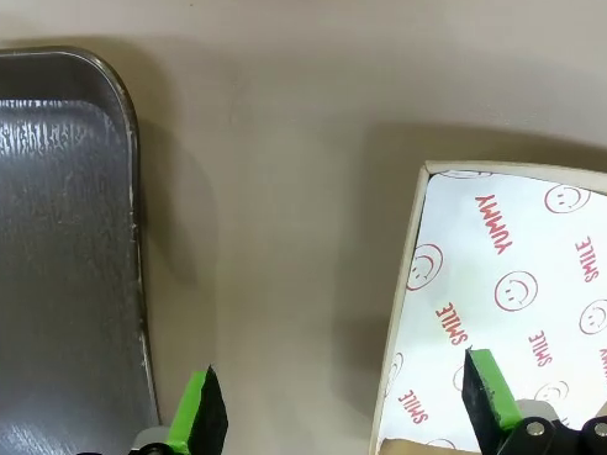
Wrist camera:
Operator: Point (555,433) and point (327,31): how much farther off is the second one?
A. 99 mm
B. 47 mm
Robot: B
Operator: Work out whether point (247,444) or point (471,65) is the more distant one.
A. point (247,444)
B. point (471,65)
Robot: A
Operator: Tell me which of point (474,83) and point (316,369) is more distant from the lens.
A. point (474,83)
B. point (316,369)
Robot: B
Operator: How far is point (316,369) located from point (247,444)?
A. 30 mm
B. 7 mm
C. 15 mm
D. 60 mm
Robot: D
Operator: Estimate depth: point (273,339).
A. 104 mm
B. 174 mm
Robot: B
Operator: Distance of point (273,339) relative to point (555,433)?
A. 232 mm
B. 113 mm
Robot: B
